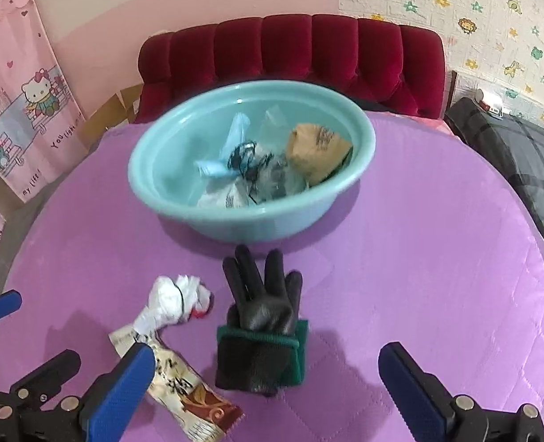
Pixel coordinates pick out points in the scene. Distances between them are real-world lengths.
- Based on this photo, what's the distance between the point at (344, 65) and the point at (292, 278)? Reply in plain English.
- The distance of the point at (344, 65) from the point at (292, 278) is about 94.3cm.
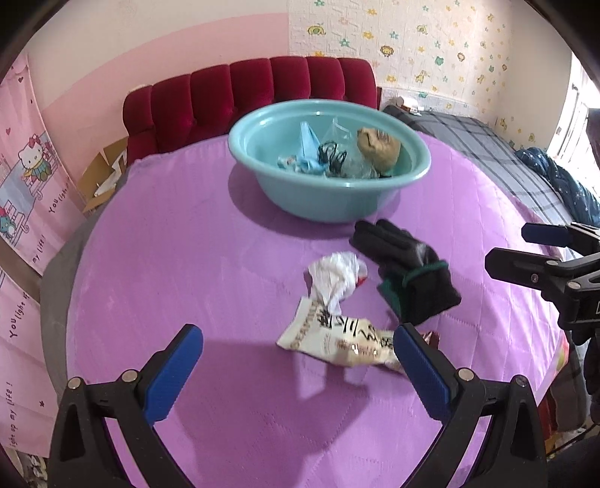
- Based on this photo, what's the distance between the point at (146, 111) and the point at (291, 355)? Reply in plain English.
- The distance of the point at (146, 111) from the point at (291, 355) is about 111.1cm.
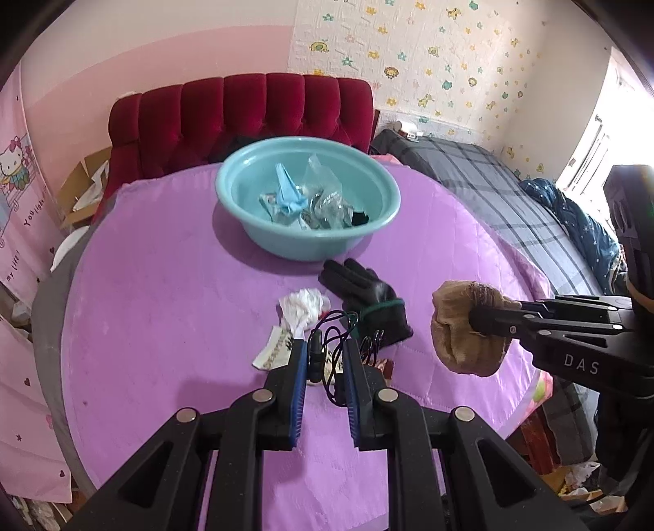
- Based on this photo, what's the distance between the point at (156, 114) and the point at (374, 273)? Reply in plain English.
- The distance of the point at (156, 114) from the point at (374, 273) is about 106.3cm.
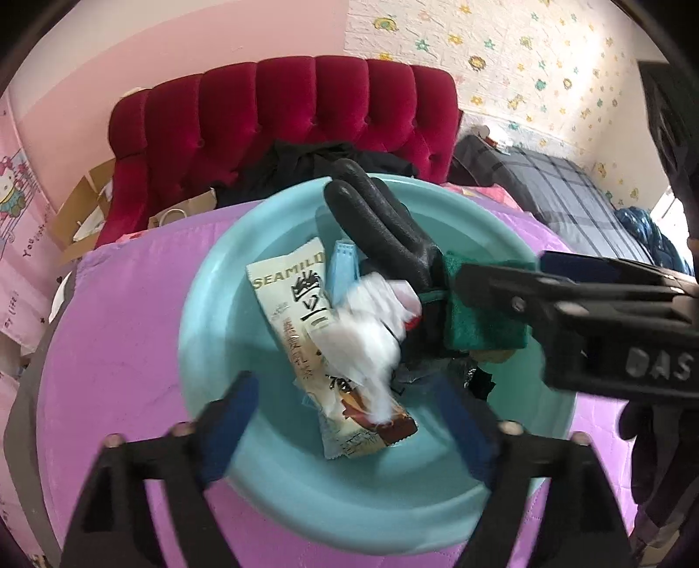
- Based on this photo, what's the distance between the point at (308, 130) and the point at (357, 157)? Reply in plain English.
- The distance of the point at (308, 130) from the point at (357, 157) is about 20.6cm.
